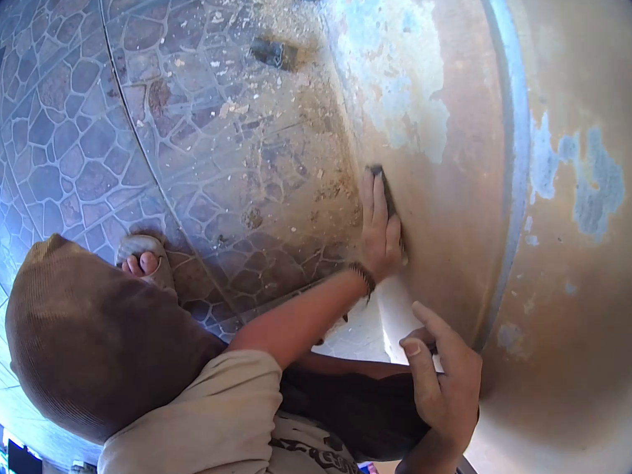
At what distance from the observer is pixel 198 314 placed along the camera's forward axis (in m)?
0.45

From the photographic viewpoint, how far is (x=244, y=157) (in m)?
0.36

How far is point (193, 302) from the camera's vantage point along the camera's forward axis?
439 mm

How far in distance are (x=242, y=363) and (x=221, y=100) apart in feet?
1.09

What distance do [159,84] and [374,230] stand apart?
0.38 m

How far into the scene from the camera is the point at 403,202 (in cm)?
34.2

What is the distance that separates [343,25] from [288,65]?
3.81 inches

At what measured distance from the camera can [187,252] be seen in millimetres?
392

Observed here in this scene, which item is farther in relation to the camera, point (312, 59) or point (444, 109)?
point (312, 59)

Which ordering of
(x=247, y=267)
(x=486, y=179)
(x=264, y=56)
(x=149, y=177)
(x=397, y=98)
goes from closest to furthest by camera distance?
1. (x=486, y=179)
2. (x=397, y=98)
3. (x=264, y=56)
4. (x=149, y=177)
5. (x=247, y=267)

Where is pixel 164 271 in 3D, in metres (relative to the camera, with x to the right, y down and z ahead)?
(-0.256, 0.058, 0.377)

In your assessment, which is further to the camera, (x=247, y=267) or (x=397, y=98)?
(x=247, y=267)

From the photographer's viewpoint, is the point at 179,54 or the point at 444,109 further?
the point at 179,54

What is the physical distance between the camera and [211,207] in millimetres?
376

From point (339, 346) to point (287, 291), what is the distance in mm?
253

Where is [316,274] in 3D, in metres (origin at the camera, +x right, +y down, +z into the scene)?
(0.000, 0.075, 0.502)

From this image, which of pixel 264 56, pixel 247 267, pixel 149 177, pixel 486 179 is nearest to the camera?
pixel 486 179

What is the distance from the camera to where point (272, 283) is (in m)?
0.48

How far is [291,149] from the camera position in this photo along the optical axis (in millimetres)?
377

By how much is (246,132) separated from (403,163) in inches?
8.80

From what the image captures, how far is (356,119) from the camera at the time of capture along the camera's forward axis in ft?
1.16

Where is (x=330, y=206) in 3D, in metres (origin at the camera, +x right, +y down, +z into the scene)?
(0.026, -0.053, 0.444)

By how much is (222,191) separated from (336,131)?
0.667ft
